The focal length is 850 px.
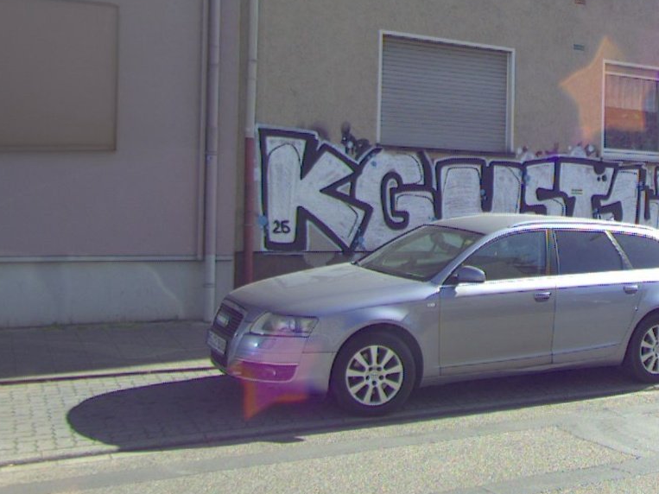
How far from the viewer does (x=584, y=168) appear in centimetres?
1237

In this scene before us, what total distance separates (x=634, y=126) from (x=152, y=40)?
856 centimetres

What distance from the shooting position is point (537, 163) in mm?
12099

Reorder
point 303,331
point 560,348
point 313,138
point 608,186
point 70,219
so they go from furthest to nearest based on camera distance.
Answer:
point 608,186, point 313,138, point 70,219, point 560,348, point 303,331

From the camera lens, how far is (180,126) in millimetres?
10274

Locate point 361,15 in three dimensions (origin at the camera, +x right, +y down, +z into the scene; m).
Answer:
(0.42, -2.89, 11.05)

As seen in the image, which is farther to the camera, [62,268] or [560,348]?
[62,268]

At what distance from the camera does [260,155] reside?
35.0 feet

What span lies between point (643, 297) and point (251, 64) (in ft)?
18.2

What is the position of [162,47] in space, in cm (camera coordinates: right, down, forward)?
(-186, -222, 1020)

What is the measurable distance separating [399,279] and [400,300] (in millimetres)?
226

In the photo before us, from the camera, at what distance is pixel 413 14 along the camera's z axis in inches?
446

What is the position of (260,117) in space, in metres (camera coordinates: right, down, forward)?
(-0.81, -1.52, 10.68)

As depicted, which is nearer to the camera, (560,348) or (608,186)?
(560,348)

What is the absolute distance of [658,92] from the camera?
13.0 metres

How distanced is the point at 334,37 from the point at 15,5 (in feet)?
11.7

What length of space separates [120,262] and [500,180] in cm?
513

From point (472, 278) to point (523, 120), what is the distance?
5806 mm

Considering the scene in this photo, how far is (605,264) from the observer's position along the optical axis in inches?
303

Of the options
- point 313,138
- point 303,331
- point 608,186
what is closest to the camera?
point 303,331

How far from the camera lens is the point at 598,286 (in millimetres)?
7215

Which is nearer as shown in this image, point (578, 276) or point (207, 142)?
point (578, 276)

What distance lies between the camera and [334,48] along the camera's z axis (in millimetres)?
10944
